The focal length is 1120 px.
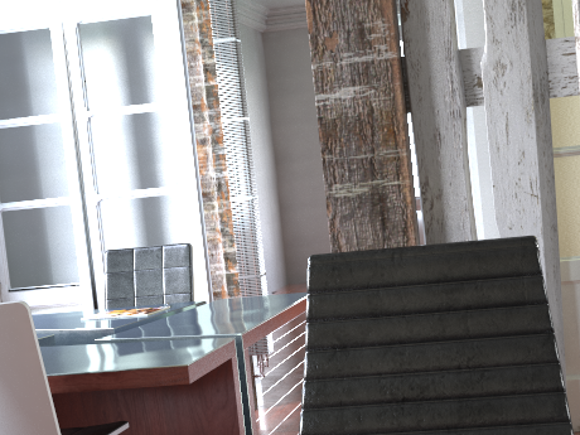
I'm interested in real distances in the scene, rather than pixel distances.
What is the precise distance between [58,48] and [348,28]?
3.87 metres

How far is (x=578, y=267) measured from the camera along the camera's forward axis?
4.49m

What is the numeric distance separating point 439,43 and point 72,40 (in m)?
3.90

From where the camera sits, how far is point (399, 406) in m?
1.94

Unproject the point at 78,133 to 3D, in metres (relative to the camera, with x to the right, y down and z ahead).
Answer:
(-1.08, -0.43, 5.89)

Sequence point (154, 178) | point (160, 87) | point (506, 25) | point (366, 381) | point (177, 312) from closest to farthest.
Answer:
point (366, 381), point (506, 25), point (177, 312), point (160, 87), point (154, 178)

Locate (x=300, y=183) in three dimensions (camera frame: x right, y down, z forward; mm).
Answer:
(125, -374, 12361)

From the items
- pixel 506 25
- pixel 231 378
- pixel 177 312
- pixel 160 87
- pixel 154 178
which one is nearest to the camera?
pixel 506 25

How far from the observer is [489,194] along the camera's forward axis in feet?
8.30

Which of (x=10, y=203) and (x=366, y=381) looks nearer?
(x=366, y=381)

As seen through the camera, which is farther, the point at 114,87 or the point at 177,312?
the point at 114,87

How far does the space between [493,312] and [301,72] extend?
10.5 meters

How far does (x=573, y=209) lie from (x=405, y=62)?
2404 millimetres

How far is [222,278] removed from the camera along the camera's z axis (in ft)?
18.8

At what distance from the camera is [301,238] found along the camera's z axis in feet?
40.7

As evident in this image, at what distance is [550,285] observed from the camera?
225 cm

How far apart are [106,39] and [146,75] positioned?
296 millimetres

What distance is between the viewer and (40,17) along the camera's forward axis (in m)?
5.90

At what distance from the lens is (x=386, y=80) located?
226cm

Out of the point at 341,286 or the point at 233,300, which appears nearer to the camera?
the point at 341,286

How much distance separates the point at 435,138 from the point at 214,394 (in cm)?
170

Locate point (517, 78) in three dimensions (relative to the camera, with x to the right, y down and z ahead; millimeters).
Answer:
(462, -282, 2243)

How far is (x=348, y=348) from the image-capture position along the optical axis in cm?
200
